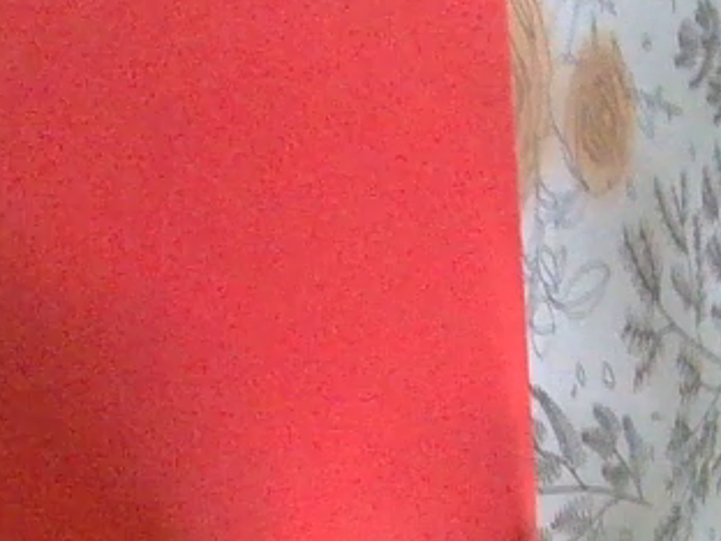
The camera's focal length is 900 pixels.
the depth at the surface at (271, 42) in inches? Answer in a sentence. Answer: From where the picture was taken, the surface at (271, 42) is about 4.0 inches away.
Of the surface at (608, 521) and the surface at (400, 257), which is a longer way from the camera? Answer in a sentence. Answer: In terms of distance to the camera, between the surface at (608, 521) and the surface at (400, 257) the larger belongs to the surface at (608, 521).
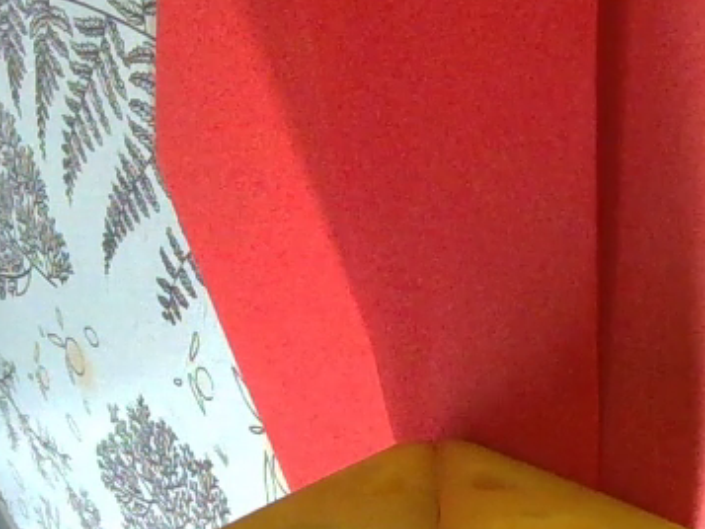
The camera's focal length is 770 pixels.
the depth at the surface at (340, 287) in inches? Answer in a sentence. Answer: From where the picture was taken, the surface at (340, 287) is about 3.9 inches away.
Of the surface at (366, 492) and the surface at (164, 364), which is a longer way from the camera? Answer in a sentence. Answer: In terms of distance to the camera, between the surface at (366, 492) and the surface at (164, 364) the larger belongs to the surface at (164, 364).
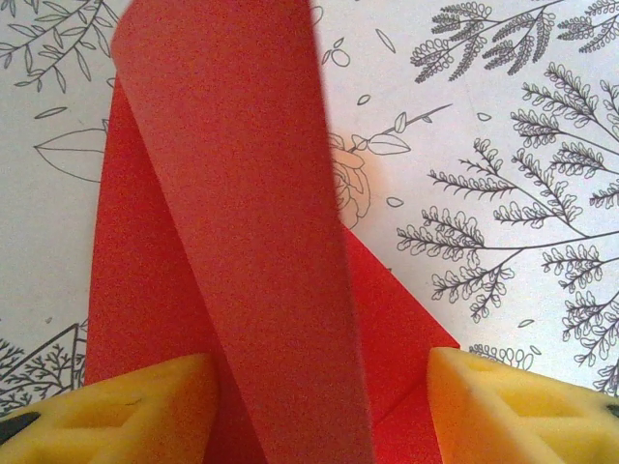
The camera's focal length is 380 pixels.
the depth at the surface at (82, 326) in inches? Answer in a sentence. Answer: From where the picture was taken, the surface at (82, 326) is about 3.6 inches away.
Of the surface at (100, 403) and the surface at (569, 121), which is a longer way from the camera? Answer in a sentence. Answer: In terms of distance to the camera, between the surface at (100, 403) and the surface at (569, 121) the larger belongs to the surface at (569, 121).
